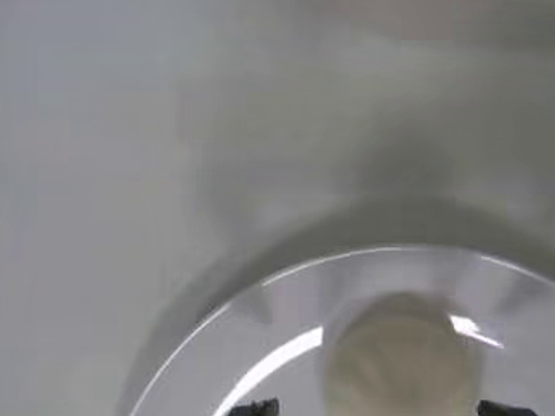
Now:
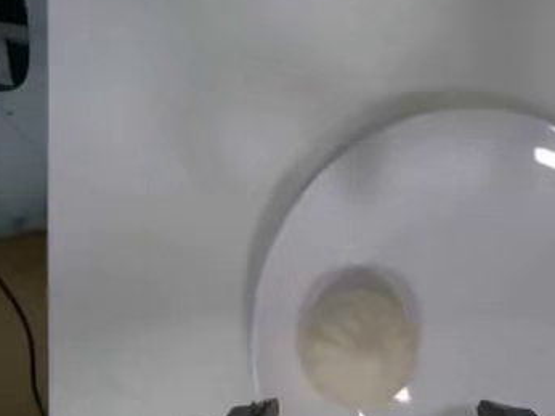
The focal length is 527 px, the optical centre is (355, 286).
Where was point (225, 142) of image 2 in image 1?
[81, 282]
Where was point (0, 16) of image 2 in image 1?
out of view
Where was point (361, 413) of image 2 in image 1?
out of view
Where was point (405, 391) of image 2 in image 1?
out of view
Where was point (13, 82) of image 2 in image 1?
out of view
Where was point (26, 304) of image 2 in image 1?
hidden
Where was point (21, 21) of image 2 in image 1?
out of view
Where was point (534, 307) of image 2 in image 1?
out of view
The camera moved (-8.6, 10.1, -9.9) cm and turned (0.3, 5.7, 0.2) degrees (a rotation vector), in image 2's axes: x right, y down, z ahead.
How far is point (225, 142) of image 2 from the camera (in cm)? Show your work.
Match in image 1: (81, 282)
Lens distortion: small
With the camera's turn undone = (81, 282) rotated by (-0.3, -5.7, -0.2) degrees = (11, 286)
Shift in x = 11 - 225 = -214 px
Pixels from centre = 11 - 355 = -344 px
Depth = (focal length * move right - pixels from centre * move ahead) / shift = (527 * (-8.6) - (-344) * (-9.9)) / (-214) = (-4532.2 - 3405.6) / (-214) = -7937.8 / (-214) = 37.1 cm
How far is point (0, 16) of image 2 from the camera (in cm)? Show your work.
Match in image 1: out of view, so can't triangulate
Estimated depth: about 79.7 cm
